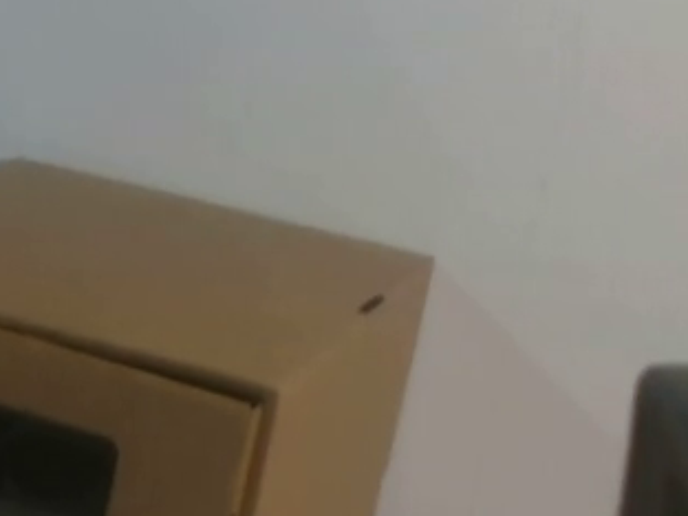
> Distance of the surface at (618, 384) from the lens? (in cm) Just the number.
76
> Please report the distance between the lens and the surface at (616, 340). (in cm) Just the number.
76
> does the surface at (267, 382) sit further than 81 cm away from the lens
no
> How far is the surface at (439, 197) from where the picture was taken? (in cm) Just the number.
77
> Give me the range from the camera to the surface at (303, 226). (in cm) Just the number.
78
> what is distance of the surface at (453, 254) to the camera
(in cm) Just the number.
77
